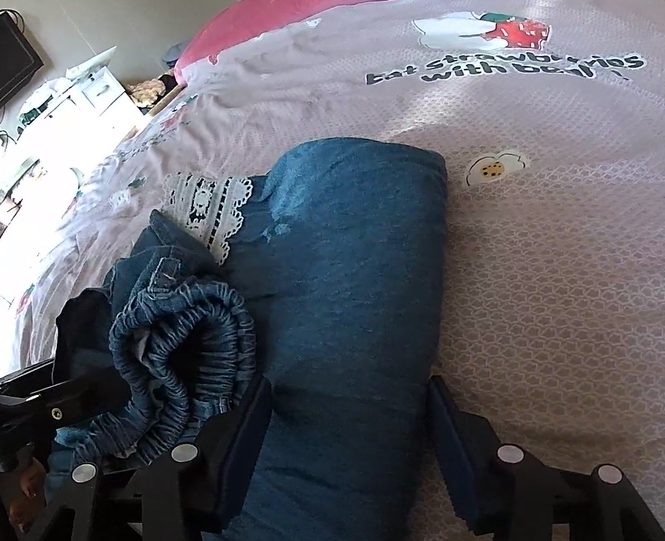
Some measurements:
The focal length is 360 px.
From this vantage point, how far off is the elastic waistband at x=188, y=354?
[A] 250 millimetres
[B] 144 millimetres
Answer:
[B] 144 millimetres
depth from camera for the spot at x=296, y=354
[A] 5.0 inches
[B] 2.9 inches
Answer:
[A] 5.0 inches
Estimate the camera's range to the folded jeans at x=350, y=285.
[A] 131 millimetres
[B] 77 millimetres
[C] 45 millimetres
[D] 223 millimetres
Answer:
[A] 131 millimetres
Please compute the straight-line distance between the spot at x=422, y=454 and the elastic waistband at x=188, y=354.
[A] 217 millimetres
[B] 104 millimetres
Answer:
[B] 104 millimetres
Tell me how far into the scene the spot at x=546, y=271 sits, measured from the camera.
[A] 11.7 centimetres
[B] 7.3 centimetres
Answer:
[A] 11.7 centimetres
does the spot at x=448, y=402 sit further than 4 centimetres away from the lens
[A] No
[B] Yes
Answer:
[B] Yes
